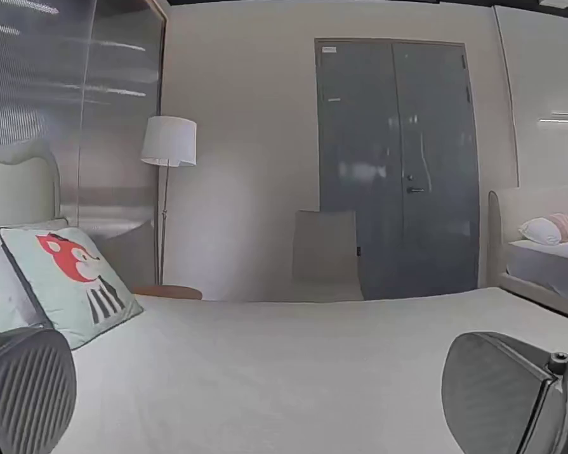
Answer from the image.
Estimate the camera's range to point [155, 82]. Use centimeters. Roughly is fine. 281 cm.
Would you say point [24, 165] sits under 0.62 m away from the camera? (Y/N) N.
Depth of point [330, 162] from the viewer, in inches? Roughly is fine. Approximately 116 in.
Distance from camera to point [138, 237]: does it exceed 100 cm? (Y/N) Y.
